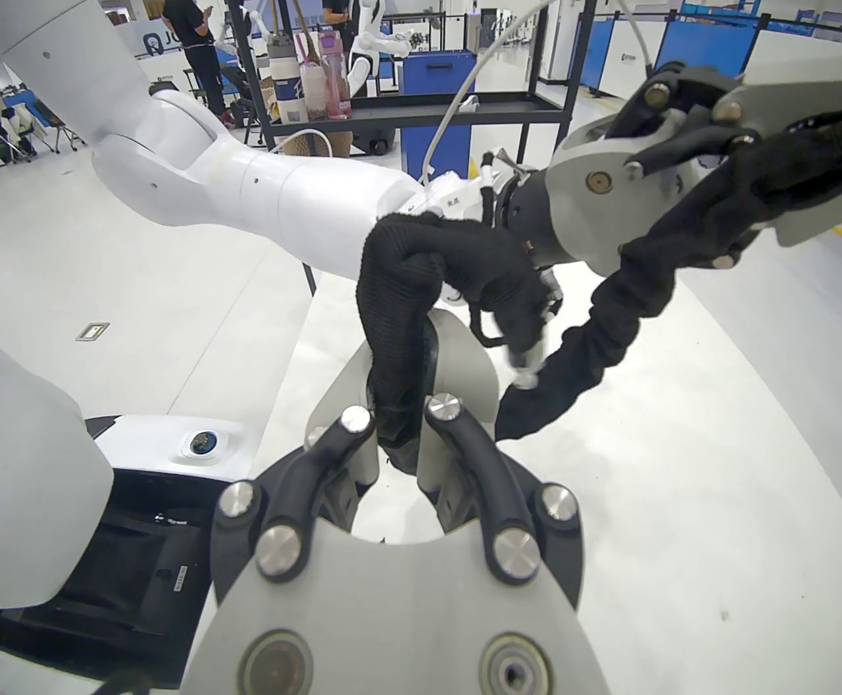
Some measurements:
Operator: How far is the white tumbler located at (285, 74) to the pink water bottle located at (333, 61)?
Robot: around 16.4 cm
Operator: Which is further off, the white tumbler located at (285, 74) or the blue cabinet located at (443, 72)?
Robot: the blue cabinet
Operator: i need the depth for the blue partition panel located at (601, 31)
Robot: around 412.4 cm
